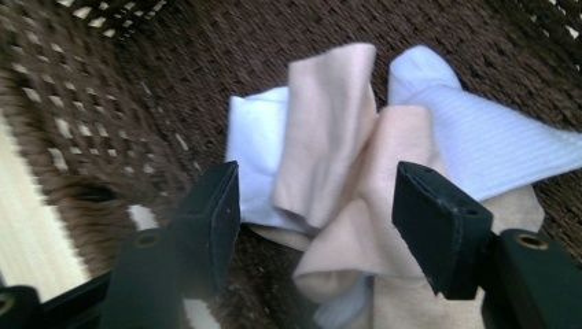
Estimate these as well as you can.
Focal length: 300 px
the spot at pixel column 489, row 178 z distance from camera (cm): 14.8
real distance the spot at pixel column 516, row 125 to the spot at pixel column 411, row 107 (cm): 5.6
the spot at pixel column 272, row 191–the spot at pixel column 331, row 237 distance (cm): 4.9
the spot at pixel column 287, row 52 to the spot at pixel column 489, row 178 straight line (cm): 14.8
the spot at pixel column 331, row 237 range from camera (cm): 14.6
